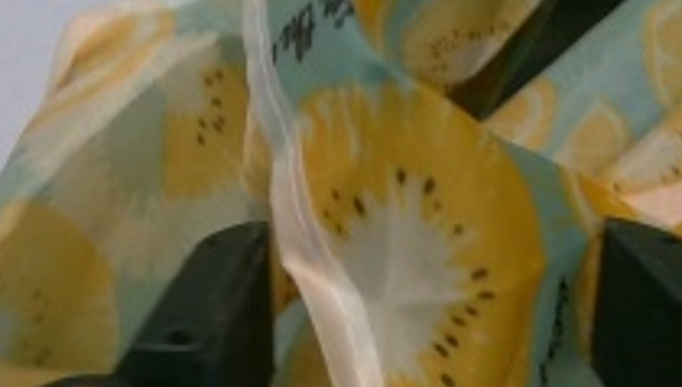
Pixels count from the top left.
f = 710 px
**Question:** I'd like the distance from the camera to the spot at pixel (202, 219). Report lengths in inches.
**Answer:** 5.2 inches

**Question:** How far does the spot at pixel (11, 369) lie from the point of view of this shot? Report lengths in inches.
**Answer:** 4.3 inches

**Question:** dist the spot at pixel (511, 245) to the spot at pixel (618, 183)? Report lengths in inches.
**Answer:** 2.1 inches

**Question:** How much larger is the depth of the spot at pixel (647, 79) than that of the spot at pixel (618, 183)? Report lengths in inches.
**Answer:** 0.9 inches

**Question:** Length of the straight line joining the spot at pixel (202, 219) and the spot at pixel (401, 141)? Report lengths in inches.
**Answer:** 2.0 inches

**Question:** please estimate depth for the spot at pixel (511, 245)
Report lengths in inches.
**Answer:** 3.8 inches

